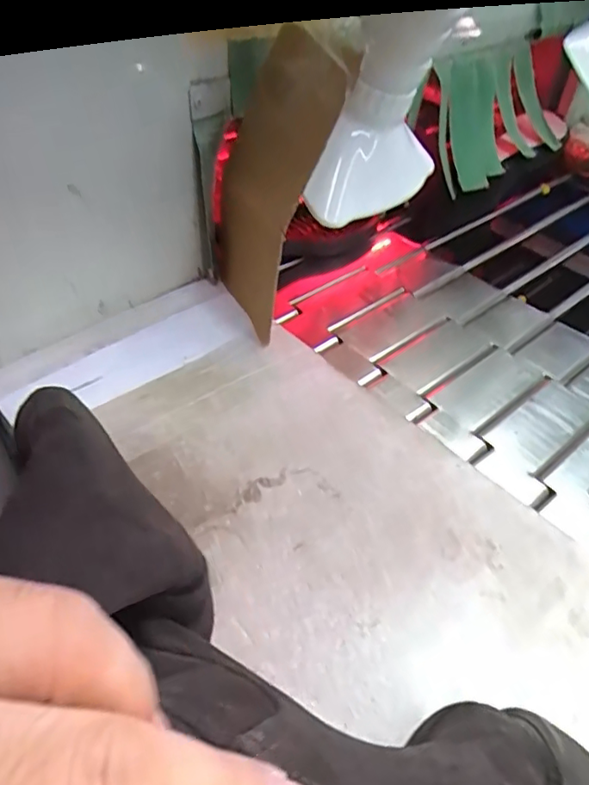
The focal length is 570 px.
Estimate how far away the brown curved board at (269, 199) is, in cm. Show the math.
Opposite edges: (312, 38), (233, 297)
Actual size: about 23.5 cm
Size in pixels = sqrt((312 - 233)^2 + (297 - 38)^2) = 271 px
Depth = focal length * actual size / size in pixels = 570 * 23.5 / 271 = 49.4 cm
